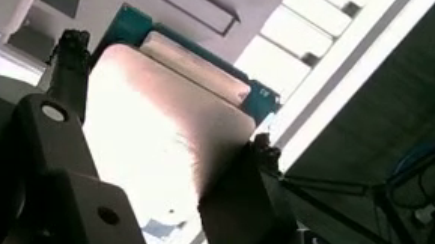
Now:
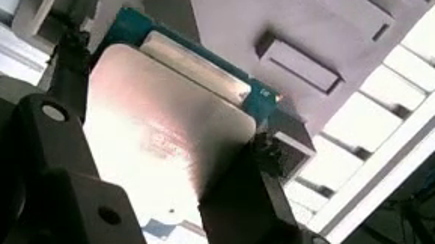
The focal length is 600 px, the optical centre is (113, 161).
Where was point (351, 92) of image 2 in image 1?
[251, 35]
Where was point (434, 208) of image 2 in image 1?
[409, 195]
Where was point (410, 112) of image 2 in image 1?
[318, 59]
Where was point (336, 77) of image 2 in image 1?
[231, 17]
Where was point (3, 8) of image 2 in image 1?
out of view
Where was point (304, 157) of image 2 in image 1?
hidden
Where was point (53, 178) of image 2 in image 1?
on the gripper
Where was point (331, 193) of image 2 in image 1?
hidden
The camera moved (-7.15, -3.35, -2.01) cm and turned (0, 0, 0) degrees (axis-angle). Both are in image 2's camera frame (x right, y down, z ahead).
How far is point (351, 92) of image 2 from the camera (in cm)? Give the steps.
In image 1: (251, 35)
Lens distortion: small
With the camera's turn undone = (251, 35) rotated by (0, 0, 0) degrees = (251, 35)
Shift in x = 251 - 351 = -100 px
Pixels from centre = 251 - 113 = 138 px
Depth = (focal length × move right - pixels from centre × move ahead) / shift = (600 × (-7.15) - 138 × (-2.01)) / (-100) = (-4290 - (-277.38)) / (-100) = -4012.62 / (-100) = 40.1 cm
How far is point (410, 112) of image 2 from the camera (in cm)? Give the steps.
In image 1: (318, 59)
Lens distortion: small
With the camera's turn undone = (318, 59) rotated by (0, 0, 0) degrees = (318, 59)
Shift in x = 318 - 410 = -92 px
Pixels from centre = 318 - 113 = 205 px
Depth = (focal length × move right - pixels from centre × move ahead) / shift = (600 × (-7.15) - 205 × (-2.01)) / (-92) = (-4290 - (-412.05)) / (-92) = -3877.95 / (-92) = 42.2 cm
